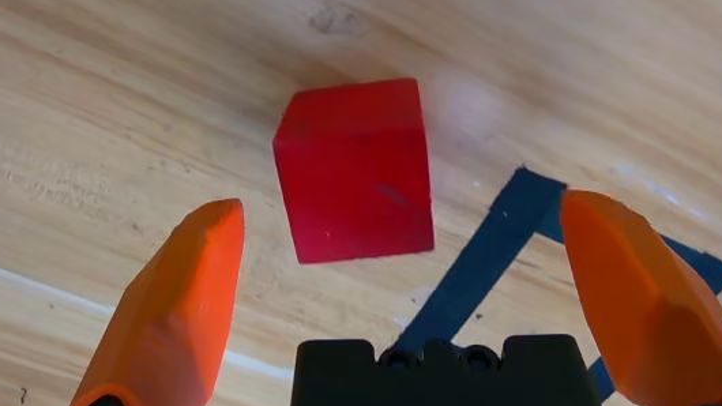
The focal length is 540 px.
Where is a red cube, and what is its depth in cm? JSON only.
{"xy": [350, 150], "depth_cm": 13.7}
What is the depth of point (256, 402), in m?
0.245
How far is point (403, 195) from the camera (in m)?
0.144
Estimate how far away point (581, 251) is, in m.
0.128
